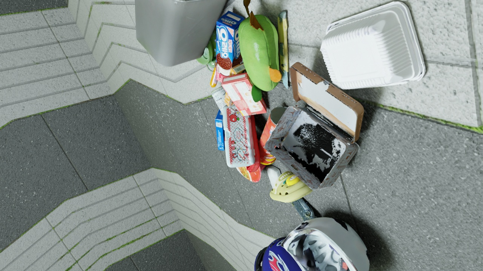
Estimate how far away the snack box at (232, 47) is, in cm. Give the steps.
Opposite edges: (225, 13), (221, 82)
Actual size: about 18.9 cm
Apparent size = sqrt((225 - 221)^2 + (82 - 13)^2) = 69 px
Focal length: about 350 px
Depth = focal length * actual size / apparent size = 350 * 18.9 / 69 = 95.9 cm
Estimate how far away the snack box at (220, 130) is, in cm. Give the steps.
Opposite edges: (218, 111), (221, 150)
Actual size: about 13.9 cm
Apparent size = sqrt((221 - 218)^2 + (150 - 111)^2) = 39 px
Depth = focal length * actual size / apparent size = 350 * 13.9 / 39 = 124.7 cm
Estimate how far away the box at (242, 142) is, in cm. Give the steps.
Opposite edges: (233, 105), (239, 167)
Actual size: about 18.2 cm
Apparent size = sqrt((239 - 233)^2 + (167 - 105)^2) = 62 px
Depth = focal length * actual size / apparent size = 350 * 18.2 / 62 = 102.7 cm
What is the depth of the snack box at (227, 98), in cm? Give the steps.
Opposite edges: (242, 62), (226, 105)
Actual size: about 12.7 cm
Apparent size = sqrt((242 - 226)^2 + (105 - 62)^2) = 46 px
Depth = focal length * actual size / apparent size = 350 * 12.7 / 46 = 96.6 cm
